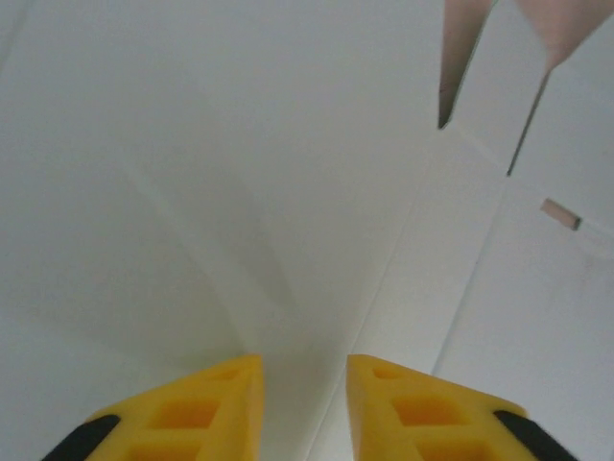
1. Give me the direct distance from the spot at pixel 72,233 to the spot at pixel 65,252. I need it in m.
0.005 metres
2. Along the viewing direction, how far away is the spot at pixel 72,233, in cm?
9.3 centimetres
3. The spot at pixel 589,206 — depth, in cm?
14.2 centimetres
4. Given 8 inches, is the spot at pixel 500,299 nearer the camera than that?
yep
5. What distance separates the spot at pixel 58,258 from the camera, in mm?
93 millimetres
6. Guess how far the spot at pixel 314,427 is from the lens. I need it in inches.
4.6 inches
